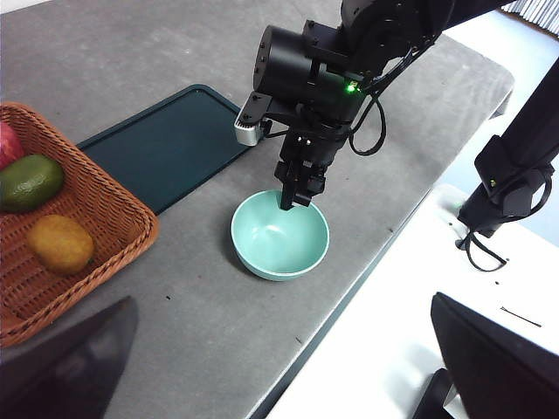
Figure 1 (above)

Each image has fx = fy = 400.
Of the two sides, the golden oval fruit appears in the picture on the left.
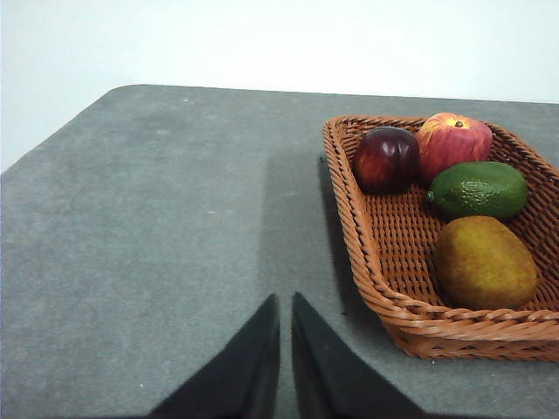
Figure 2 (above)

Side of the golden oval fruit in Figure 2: right.
